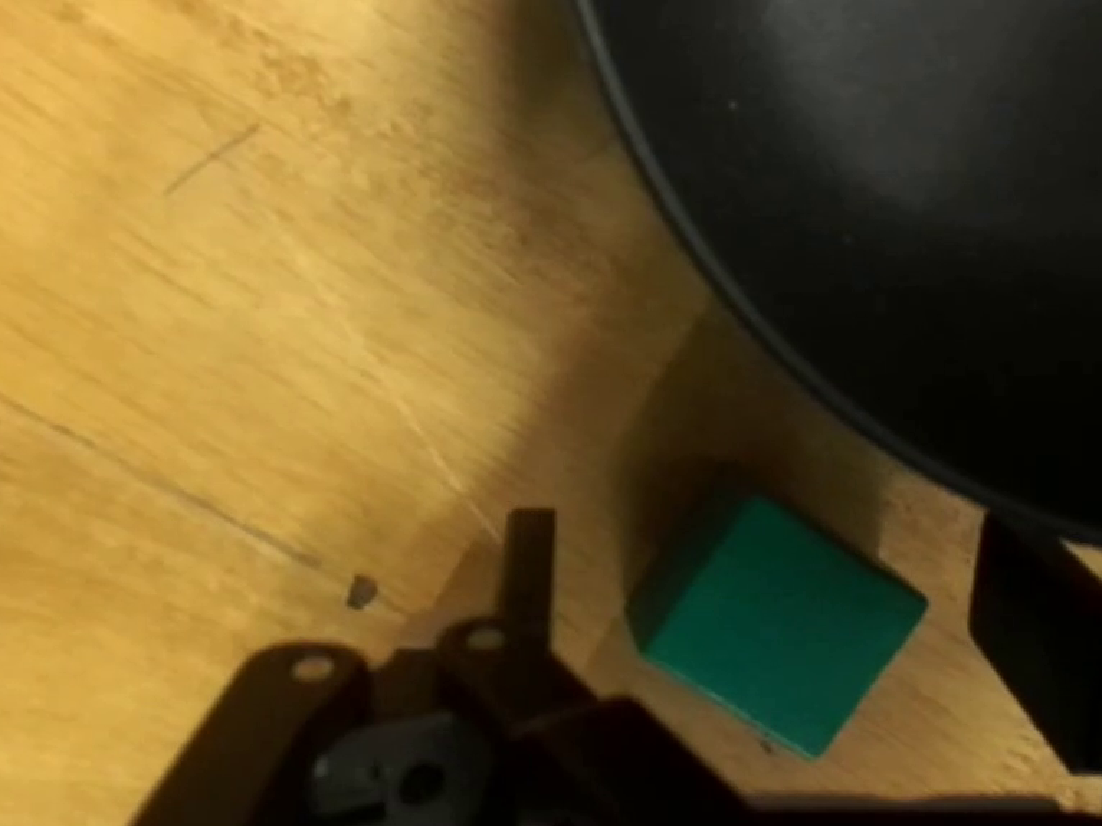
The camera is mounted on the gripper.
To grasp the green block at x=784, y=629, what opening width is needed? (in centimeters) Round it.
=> My estimate is 4 centimeters.
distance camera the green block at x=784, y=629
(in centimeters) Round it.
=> 17 centimeters from the camera.
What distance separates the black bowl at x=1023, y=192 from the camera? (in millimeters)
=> I'd say 170 millimeters.
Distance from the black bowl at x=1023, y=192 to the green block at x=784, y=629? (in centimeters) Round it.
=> Somewhere around 8 centimeters.
